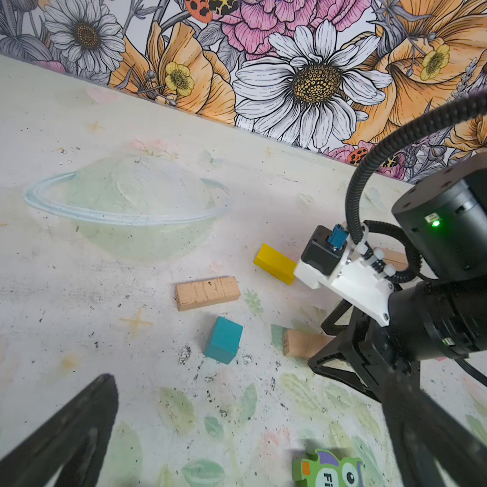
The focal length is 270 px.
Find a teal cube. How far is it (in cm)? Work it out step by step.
Pixel: (225, 335)
Opposite edges: (210, 335), (238, 346)
Size in the image = √((238 - 210)² + (346 - 335)²) = 30 px
Physical size ≈ 3.0 cm
Depth = focal length × physical size / size in the image = 270 × 3.0 / 30 = 27.0 cm
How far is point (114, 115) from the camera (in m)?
0.482
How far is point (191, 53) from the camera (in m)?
0.533
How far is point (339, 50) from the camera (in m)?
0.551
